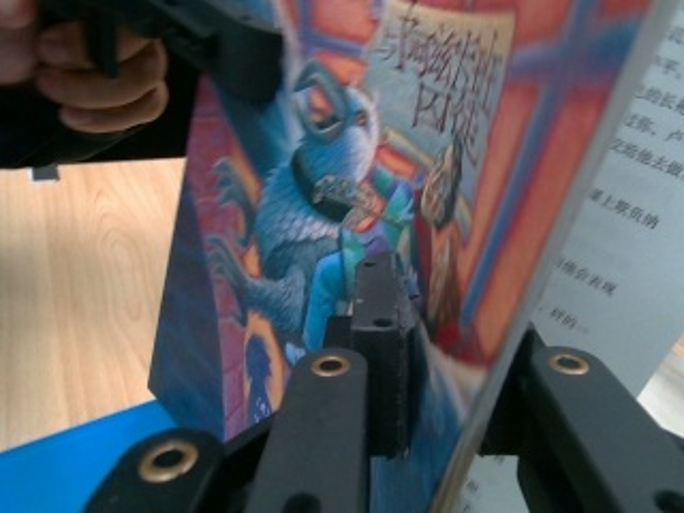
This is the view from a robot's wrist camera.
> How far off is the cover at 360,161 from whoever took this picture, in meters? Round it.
Somewhere near 0.14 meters.
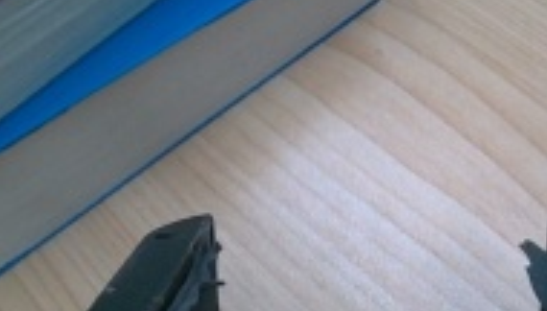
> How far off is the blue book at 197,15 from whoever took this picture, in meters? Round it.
Somewhere near 0.13 meters.
